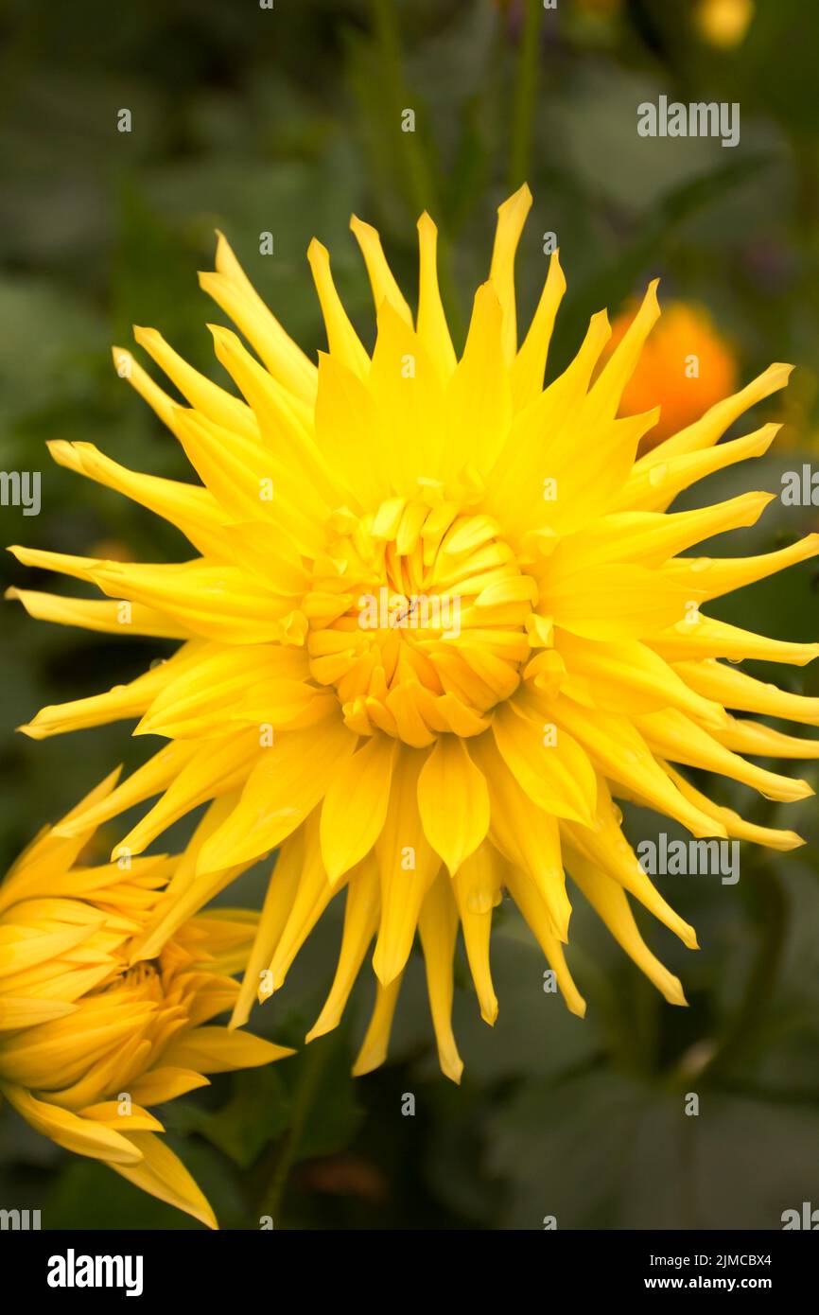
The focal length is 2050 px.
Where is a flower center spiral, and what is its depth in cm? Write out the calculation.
Position in the image: (418, 618)
Edge pixels: (405, 499), (431, 742)
Span in pixels = √((431 - 405)² + (742 - 499)²) = 244 px
Physical span ≈ 4.6 cm
Distance from the camera = focal length × physical span / span in pixels = 2050 × 4.6 / 244 = 38.6 cm
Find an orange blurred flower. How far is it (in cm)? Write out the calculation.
Position in the image: (677, 368)
Edge pixels: (647, 450), (697, 306)
Span in pixels = √((697 - 647)² + (450 - 306)²) = 152 px
Physical span ≈ 4.3 cm
Distance from the camera = focal length × physical span / span in pixels = 2050 × 4.3 / 152 = 58.0 cm
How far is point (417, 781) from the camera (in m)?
0.390
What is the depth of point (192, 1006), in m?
0.402
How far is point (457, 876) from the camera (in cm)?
38.1
